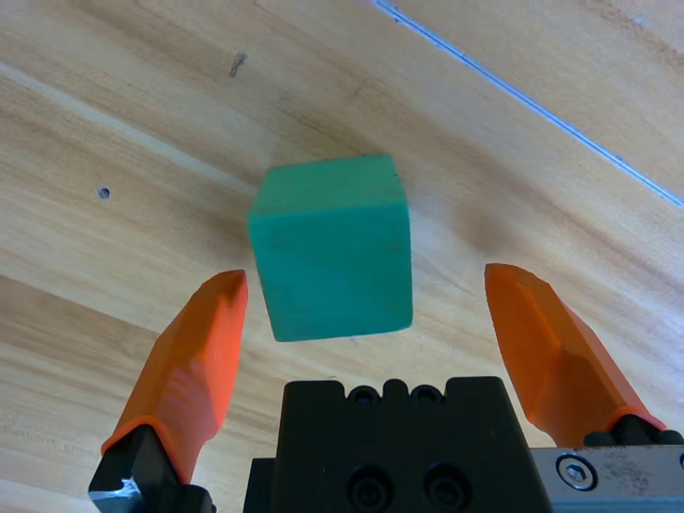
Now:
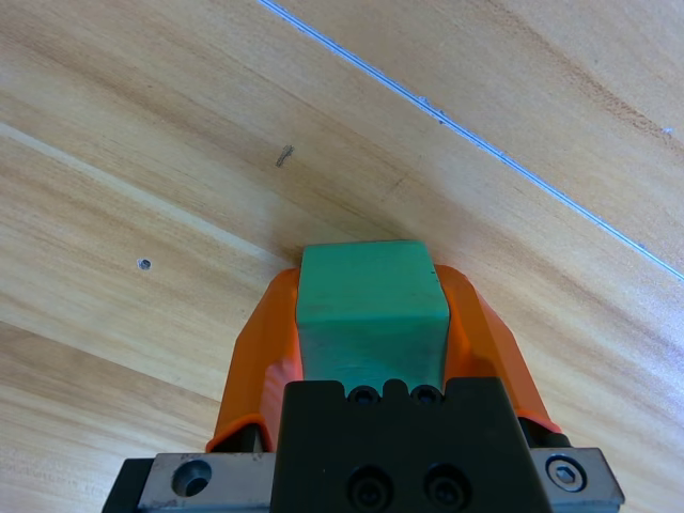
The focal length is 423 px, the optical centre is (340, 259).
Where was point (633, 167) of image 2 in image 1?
[604, 66]
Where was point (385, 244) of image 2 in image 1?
[348, 160]
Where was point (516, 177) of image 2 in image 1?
[481, 82]
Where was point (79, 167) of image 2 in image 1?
[27, 83]
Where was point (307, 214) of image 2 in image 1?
[265, 130]
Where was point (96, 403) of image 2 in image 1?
[68, 351]
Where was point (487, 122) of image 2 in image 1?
[446, 18]
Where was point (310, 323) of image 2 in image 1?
[258, 221]
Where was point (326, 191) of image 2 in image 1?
[283, 104]
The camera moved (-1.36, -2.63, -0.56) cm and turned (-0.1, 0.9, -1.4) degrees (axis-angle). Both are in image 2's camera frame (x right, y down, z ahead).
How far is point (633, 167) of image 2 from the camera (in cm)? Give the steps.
Match in image 1: (604, 66)
Lens distortion: small
Without the rotation = (604, 66) rotated by (0.1, -0.9, 1.4) degrees = (600, 73)
Shift in y = 73 - 167 = -94 px
Pixels from centre = 73 - 259 = -186 px
Depth = (focal length × move down - pixels from centre × move ahead) / shift = (423 × (-2.63) - (-186) × (-0.56)) / (-94) = (-1112.49 - 104.16) / (-94) = -1216.65 / (-94) = 12.9 cm
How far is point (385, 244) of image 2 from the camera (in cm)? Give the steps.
Match in image 1: (348, 160)
Lens distortion: small
Without the rotation = (348, 160) rotated by (0.1, -0.9, 1.4) degrees = (344, 159)
Shift in y = 159 - 244 = -85 px
Pixels from centre = 159 - 259 = -100 px
Depth = (focal length × move down - pixels from centre × move ahead) / shift = (423 × (-2.63) - (-100) × (-0.56)) / (-85) = (-1112.49 - 56) / (-85) = -1168.49 / (-85) = 13.7 cm
